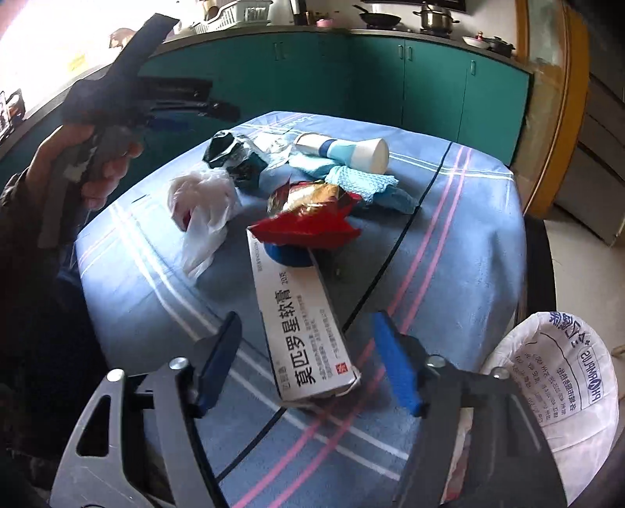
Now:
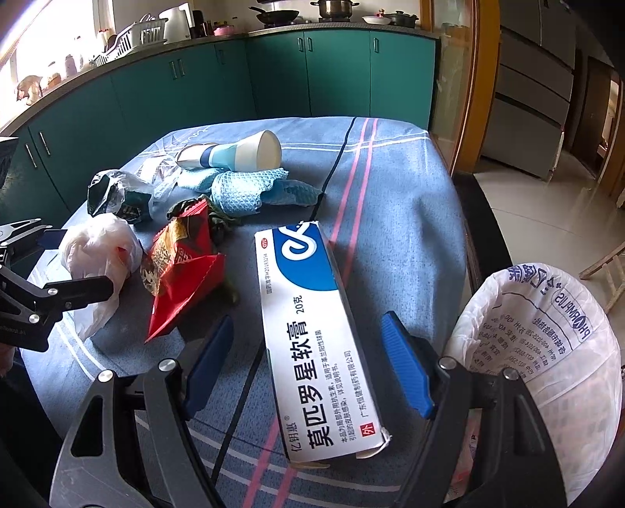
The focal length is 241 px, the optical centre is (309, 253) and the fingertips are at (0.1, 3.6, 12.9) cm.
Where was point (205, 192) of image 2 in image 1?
[320, 178]
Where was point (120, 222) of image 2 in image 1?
[229, 178]
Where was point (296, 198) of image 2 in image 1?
[398, 205]
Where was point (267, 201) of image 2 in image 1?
[377, 201]
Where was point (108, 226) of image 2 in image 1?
[220, 176]
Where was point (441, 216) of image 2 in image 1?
[509, 251]
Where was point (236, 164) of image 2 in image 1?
[352, 162]
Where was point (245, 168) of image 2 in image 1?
[360, 167]
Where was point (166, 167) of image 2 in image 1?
[275, 145]
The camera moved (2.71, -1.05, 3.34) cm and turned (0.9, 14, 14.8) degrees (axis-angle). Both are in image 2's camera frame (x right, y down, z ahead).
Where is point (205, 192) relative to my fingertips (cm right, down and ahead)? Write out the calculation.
In image 1: (320, 178)
Lens distortion: too large to triangulate
Depth by eye ~ 20.5 cm
Right of the camera ~ -9.7 cm
Down from the camera ~ -5.7 cm
From the fingertips = (right, down, depth) - fingertips = (-9.7, -5.7, 20.5) - (0.1, 3.6, 12.9) = (-9.8, -9.3, 7.6) cm
Between the fingers? no
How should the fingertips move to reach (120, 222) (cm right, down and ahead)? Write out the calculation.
In image 1: (229, 178)
Lens distortion: too large to triangulate
Depth by eye ~ 14.4 cm
Right of the camera ~ -14.8 cm
Down from the camera ~ -2.4 cm
From the fingertips = (right, down, depth) - fingertips = (-14.8, -2.4, 14.4) - (0.1, 3.6, 12.9) = (-14.9, -6.0, 1.5) cm
Between the fingers? no
